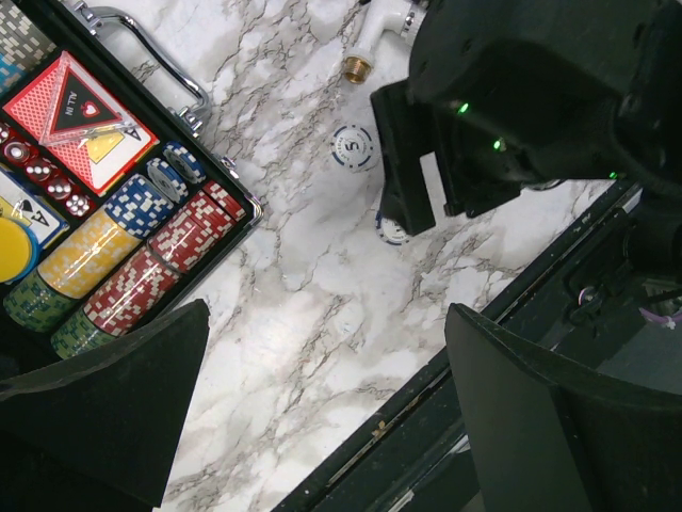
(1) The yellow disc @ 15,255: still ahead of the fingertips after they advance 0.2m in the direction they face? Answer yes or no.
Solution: no
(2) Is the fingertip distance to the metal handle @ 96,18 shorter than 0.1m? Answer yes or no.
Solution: no
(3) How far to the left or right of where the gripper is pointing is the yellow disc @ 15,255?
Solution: Around 0.242m left.
